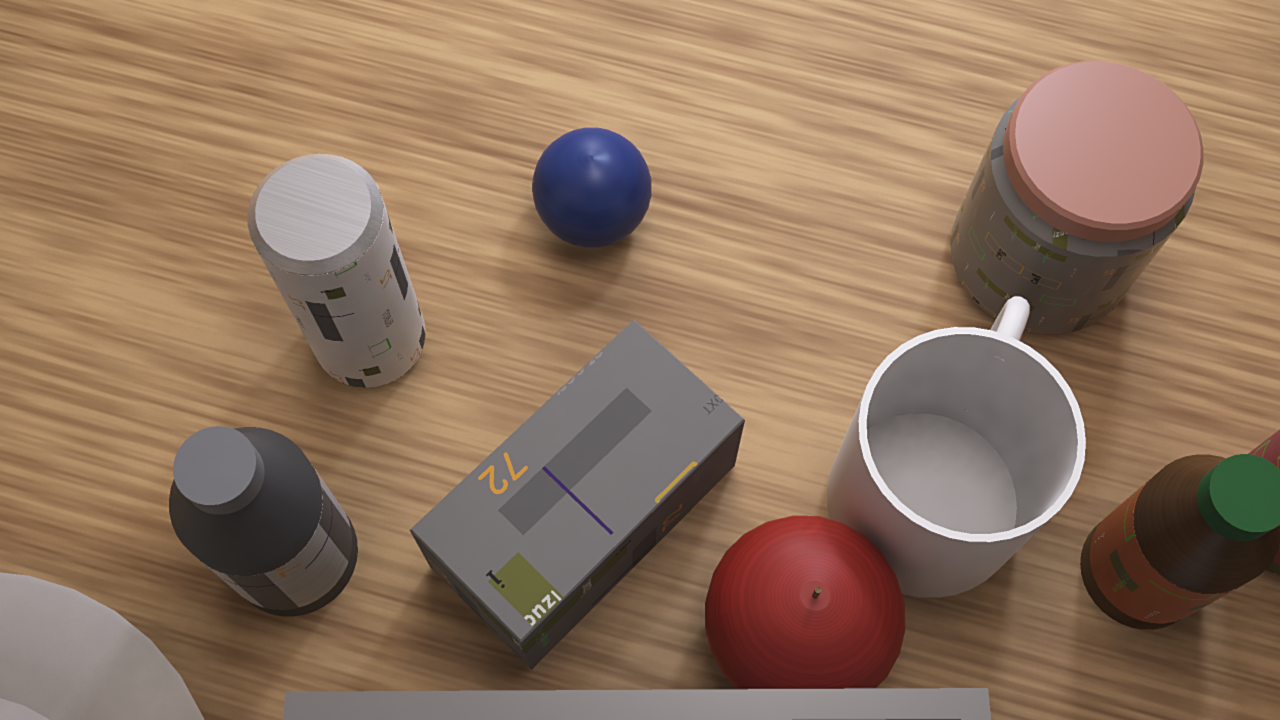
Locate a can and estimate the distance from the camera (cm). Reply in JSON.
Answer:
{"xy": [338, 267], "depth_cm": 55.8}

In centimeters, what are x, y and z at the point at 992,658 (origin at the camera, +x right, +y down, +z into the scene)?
(15.5, 13.1, 63.4)

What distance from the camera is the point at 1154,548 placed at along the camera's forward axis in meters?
0.564

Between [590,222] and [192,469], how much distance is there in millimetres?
223

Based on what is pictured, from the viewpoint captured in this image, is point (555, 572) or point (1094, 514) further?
point (1094, 514)

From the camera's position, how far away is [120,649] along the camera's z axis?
0.619 m

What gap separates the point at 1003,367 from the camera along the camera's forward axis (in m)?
0.600

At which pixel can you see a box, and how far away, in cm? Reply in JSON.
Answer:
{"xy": [580, 492], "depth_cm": 59.2}

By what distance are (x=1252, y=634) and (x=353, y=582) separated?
39.9 centimetres

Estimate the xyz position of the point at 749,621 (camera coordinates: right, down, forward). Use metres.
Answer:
(0.043, 0.103, 0.570)

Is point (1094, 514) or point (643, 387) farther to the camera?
point (1094, 514)

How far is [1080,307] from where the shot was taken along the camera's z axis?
2.149 feet

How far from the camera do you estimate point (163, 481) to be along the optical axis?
0.662 m

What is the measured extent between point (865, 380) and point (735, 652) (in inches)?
6.48

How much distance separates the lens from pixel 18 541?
651mm

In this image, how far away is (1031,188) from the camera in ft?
1.954

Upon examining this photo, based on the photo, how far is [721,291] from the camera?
698mm

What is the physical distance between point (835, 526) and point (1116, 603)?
0.135m

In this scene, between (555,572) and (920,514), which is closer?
(555,572)
